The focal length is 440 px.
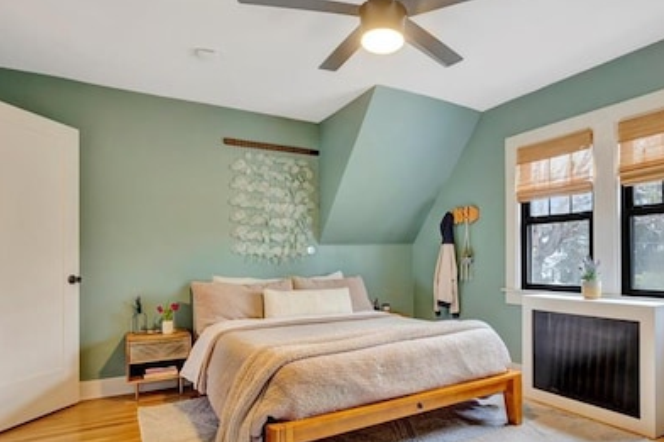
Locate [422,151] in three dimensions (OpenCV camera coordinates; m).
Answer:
(0.92, -0.66, 4.36)

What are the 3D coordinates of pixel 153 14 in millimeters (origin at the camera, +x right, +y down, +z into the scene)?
(-1009, -1172, 2815)

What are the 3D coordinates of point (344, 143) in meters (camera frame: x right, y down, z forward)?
(0.15, -0.71, 4.28)

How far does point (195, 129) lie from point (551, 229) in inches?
131

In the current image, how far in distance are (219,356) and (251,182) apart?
2064 mm

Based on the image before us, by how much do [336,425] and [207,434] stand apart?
3.65ft

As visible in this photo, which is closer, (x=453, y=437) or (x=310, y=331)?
(x=453, y=437)

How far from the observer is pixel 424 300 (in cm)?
497

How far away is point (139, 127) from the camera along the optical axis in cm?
410

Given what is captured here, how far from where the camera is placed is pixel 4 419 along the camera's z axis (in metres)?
2.99

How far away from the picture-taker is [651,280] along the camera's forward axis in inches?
113

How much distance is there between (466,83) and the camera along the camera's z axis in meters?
3.68

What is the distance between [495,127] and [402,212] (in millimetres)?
1294

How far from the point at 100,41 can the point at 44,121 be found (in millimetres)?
777

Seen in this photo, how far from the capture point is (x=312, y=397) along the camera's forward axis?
6.85 ft

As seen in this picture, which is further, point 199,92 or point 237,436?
point 199,92

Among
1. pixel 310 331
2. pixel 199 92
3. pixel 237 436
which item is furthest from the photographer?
pixel 199 92

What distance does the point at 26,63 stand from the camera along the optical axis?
362 cm

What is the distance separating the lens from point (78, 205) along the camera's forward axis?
3.74 m

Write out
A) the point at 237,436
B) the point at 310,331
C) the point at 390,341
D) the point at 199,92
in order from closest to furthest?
the point at 237,436, the point at 390,341, the point at 310,331, the point at 199,92

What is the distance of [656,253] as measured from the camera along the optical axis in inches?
113

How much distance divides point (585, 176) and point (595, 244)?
54 centimetres

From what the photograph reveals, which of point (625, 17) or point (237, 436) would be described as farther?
point (625, 17)
